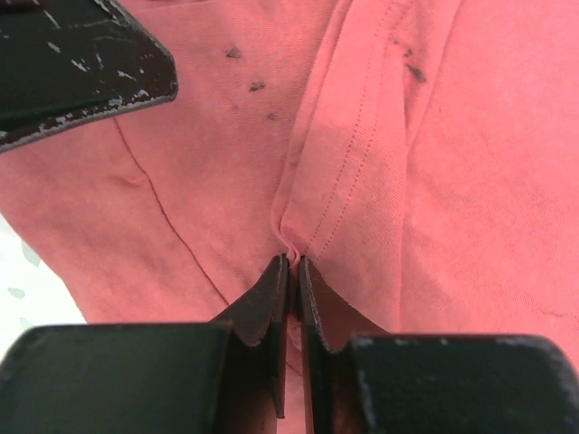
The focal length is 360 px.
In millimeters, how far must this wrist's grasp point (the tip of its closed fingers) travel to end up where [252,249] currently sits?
20

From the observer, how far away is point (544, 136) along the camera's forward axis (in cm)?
14.2

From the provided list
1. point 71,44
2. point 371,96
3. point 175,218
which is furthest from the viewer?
point 175,218

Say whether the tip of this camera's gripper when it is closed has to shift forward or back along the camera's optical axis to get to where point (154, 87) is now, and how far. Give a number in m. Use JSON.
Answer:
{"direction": "back", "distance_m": 0.057}

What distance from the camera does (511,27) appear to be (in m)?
0.137

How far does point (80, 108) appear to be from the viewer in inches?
3.09

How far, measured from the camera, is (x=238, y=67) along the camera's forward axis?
145mm

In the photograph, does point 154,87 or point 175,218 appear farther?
point 175,218

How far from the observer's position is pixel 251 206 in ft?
0.500

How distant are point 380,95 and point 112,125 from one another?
0.362ft

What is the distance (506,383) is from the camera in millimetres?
30

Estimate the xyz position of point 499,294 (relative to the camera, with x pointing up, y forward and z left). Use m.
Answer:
(-0.031, 0.153, -0.088)

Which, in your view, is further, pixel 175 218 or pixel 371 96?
pixel 175 218

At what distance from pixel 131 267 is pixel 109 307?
0.074 ft

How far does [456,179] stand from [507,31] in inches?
2.36

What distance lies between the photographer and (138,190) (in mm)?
155

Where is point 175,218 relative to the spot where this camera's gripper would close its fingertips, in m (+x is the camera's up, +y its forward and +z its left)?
(0.020, 0.005, 0.051)

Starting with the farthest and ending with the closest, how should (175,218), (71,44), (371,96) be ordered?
(175,218), (371,96), (71,44)

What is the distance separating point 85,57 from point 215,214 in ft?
0.274

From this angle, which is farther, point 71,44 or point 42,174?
point 42,174

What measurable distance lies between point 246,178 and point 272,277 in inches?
2.03

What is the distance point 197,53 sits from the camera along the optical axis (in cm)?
14.5

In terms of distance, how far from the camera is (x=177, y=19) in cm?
14.3

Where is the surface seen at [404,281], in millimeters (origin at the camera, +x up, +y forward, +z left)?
(-26, 154, -47)

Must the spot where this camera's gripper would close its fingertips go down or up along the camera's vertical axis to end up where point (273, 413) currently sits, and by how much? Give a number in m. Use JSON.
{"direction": "down", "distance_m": 0.018}

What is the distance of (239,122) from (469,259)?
113 millimetres

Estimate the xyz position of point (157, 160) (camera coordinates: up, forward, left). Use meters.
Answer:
(0.027, 0.151, 0.059)
